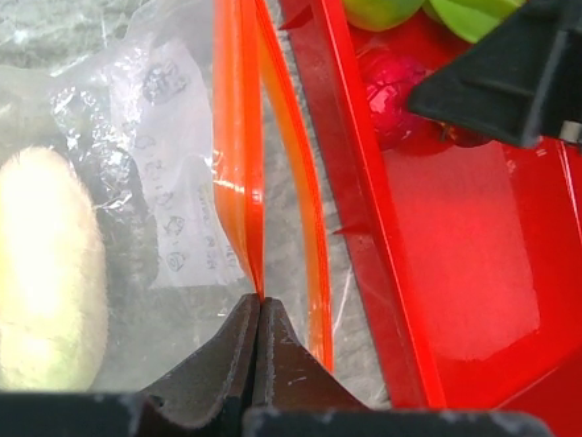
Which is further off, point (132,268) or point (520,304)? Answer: point (520,304)
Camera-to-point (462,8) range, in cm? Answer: about 38 centimetres
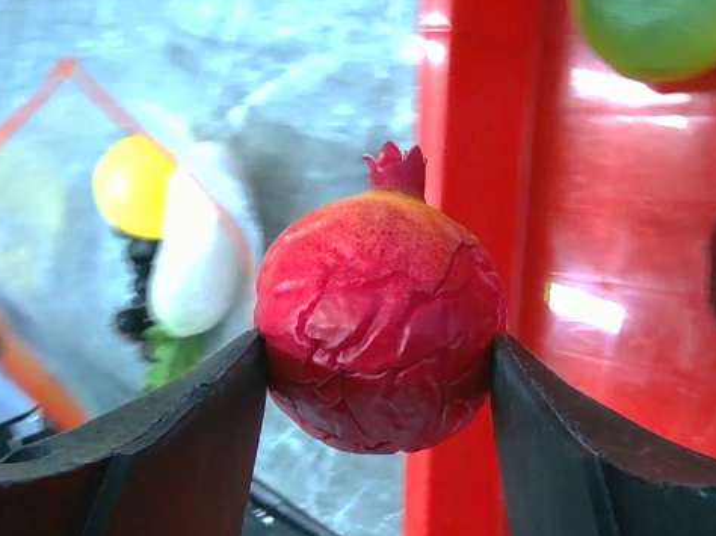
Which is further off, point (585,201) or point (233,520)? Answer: point (585,201)
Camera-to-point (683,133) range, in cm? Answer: about 25 centimetres
